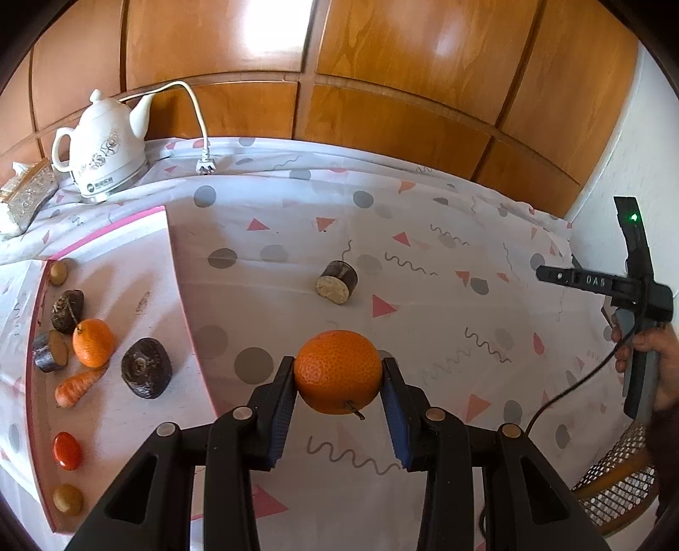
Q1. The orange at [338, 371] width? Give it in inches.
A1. 1.4in

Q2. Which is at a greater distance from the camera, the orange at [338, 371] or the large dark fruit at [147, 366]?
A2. the large dark fruit

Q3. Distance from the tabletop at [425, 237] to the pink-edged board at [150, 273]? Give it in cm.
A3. 34.6cm

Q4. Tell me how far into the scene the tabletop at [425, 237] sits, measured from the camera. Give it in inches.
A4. 13.7in

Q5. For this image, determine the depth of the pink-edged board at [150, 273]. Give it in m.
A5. 0.215m

